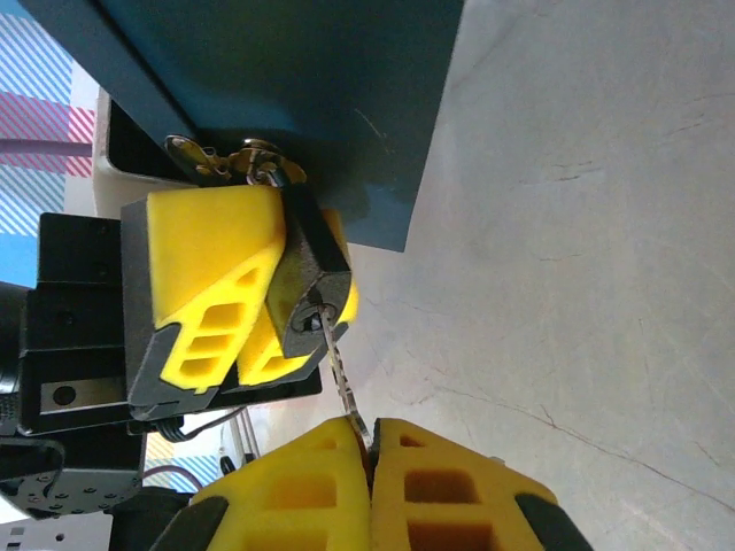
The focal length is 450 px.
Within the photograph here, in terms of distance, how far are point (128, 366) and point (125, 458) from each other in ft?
0.489

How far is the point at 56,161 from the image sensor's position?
58.0cm

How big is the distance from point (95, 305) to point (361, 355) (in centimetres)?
16.7

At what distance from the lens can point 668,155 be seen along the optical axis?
0.118 meters

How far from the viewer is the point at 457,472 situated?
0.230 ft

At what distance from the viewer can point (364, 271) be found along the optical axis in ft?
0.952

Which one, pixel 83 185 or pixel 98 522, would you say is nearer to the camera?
pixel 98 522

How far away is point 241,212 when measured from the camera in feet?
0.331

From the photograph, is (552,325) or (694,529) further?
(552,325)

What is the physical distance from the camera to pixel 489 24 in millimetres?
194

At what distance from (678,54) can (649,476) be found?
0.111m

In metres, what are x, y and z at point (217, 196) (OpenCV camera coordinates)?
(-0.033, -0.018, 0.102)

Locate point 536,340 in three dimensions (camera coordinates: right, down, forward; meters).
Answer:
(0.060, 0.022, 0.154)

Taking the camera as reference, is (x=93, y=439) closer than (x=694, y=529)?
No

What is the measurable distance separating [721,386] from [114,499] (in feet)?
0.914

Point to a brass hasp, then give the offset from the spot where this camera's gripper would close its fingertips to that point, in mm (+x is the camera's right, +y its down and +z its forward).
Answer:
[236,161], offset (-35, -65, 25)

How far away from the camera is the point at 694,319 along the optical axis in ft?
0.357

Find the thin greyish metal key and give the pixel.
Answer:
(342,373)

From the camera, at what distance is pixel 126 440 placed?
0.239 meters

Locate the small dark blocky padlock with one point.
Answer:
(308,258)
